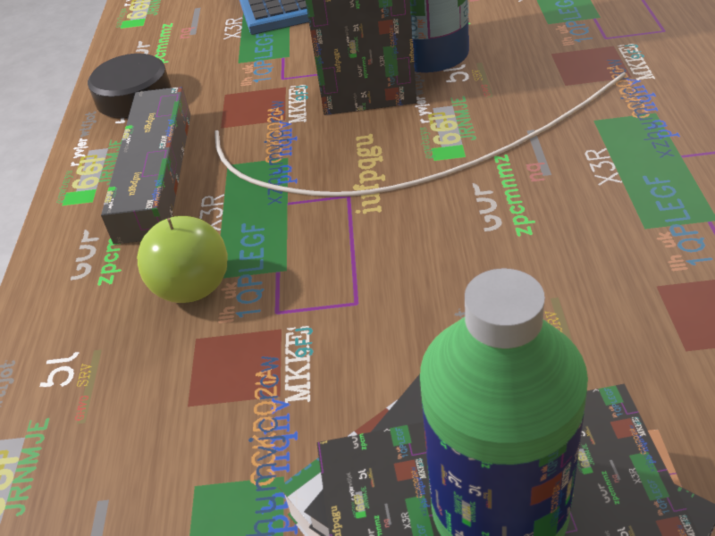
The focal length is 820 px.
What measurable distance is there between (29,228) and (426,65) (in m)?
0.438

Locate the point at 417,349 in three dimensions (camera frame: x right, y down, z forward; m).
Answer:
(0.045, 0.061, 0.607)

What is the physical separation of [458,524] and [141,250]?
364 mm

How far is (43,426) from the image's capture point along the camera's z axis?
593 millimetres

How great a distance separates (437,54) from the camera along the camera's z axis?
2.858 ft

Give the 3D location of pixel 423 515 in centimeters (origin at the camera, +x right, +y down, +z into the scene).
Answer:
(3.4, 12.6, 41.7)

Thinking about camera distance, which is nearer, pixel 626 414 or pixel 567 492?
pixel 567 492

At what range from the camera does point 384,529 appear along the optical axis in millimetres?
414

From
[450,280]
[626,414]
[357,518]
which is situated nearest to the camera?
[357,518]

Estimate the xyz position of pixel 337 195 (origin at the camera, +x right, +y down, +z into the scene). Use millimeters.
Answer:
(-18, -66, 745)

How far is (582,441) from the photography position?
0.438 meters

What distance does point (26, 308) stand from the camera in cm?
68.6

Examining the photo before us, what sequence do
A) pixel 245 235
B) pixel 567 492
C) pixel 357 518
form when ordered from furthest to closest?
pixel 245 235 → pixel 357 518 → pixel 567 492

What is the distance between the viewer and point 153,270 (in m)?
0.629

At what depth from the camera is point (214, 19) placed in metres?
1.034

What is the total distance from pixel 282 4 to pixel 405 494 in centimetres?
73.7

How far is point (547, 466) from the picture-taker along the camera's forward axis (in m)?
0.336

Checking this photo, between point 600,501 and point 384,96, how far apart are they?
0.524m

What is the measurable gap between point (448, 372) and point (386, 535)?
0.412 feet

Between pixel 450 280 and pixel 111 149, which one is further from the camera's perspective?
pixel 111 149

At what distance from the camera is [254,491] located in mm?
535

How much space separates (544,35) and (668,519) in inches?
25.40
